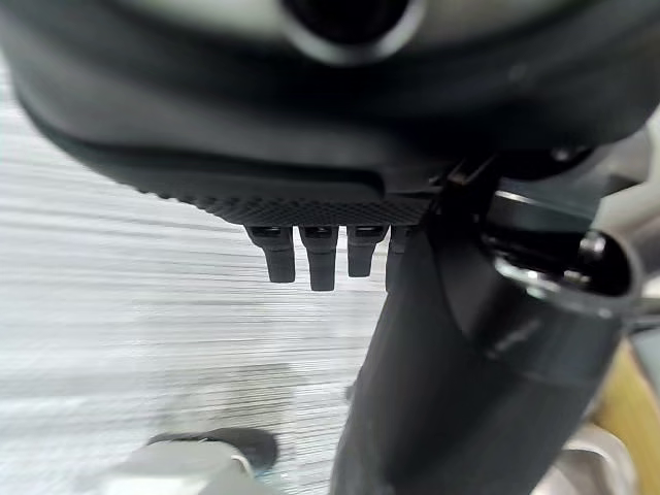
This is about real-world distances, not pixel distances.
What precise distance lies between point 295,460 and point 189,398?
196 mm

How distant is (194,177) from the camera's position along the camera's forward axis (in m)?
0.062

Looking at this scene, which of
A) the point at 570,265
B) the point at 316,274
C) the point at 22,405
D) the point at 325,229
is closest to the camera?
the point at 570,265

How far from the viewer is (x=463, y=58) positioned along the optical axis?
0.143 ft

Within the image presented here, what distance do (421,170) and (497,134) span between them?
0.014 metres

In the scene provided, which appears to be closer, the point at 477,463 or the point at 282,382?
the point at 477,463

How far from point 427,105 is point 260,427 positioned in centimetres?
56.3

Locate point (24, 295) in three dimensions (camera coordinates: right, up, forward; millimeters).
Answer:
(-472, -52, 459)

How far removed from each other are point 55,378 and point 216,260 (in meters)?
0.275

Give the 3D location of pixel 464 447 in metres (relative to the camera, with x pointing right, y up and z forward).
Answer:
(0.025, -0.038, 0.064)

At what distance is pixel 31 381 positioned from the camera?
43.5 cm

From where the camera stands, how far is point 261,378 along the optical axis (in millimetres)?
527

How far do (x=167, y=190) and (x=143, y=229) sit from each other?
0.567 metres

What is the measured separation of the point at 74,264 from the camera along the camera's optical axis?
1.614 feet

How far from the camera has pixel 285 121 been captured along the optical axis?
0.051 metres

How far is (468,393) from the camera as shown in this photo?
61 millimetres

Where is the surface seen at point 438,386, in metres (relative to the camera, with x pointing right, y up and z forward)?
(0.019, -0.026, 0.064)

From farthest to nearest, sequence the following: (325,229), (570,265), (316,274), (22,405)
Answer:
1. (22,405)
2. (316,274)
3. (325,229)
4. (570,265)

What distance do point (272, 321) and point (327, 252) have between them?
44.7 centimetres

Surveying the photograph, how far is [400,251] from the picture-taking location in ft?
0.390

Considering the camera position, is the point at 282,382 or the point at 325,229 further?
the point at 282,382

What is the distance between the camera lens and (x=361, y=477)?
8.3 cm

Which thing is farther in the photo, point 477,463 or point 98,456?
point 98,456
